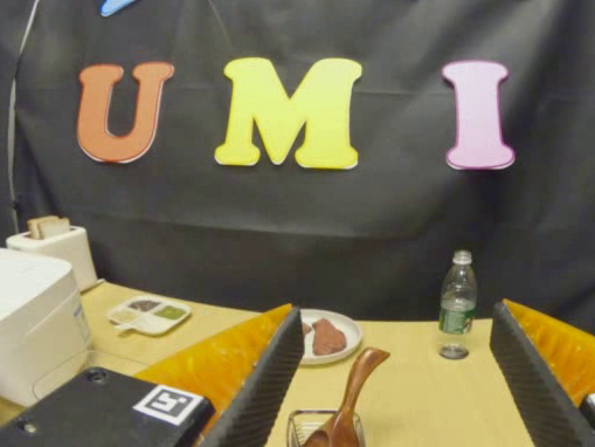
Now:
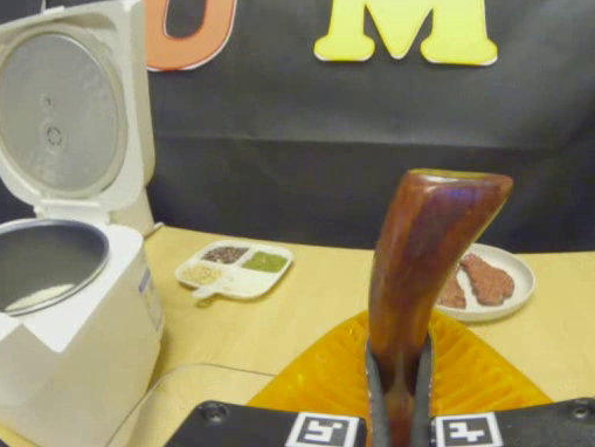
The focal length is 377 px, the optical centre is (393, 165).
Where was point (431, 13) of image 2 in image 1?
[305, 125]
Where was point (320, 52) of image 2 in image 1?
[219, 157]
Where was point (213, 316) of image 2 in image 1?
[127, 343]
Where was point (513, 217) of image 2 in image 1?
[374, 290]
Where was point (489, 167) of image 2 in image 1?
[352, 251]
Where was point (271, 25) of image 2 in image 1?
[184, 131]
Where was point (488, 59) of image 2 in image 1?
[350, 163]
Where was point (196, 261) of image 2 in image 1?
[123, 308]
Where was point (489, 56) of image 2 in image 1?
[351, 161]
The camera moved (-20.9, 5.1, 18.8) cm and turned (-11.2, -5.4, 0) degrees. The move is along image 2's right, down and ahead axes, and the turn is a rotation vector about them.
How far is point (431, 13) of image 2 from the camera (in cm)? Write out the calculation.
In image 1: (305, 125)
Lens distortion: too large to triangulate
Depth by eye ~ 68.0 cm
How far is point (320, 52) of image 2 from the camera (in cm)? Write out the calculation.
In image 1: (219, 157)
Lens distortion: too large to triangulate
Depth by eye ~ 68.6 cm
